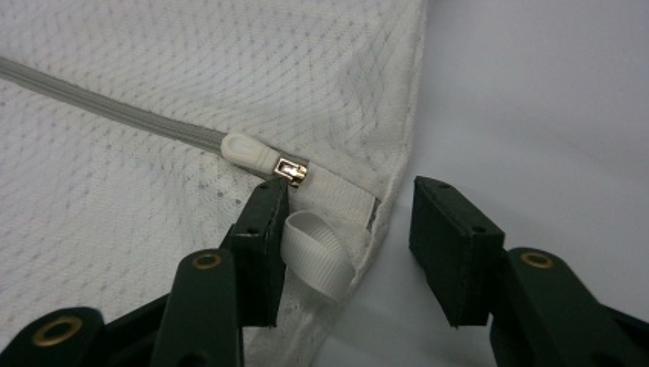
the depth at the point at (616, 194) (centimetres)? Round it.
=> roughly 12 centimetres
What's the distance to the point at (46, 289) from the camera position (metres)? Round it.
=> roughly 0.10 metres
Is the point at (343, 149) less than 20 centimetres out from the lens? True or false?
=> true
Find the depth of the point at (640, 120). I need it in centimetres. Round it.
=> roughly 13 centimetres
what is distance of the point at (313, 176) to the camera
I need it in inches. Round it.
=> roughly 4 inches
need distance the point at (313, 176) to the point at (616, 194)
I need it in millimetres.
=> roughly 107 millimetres
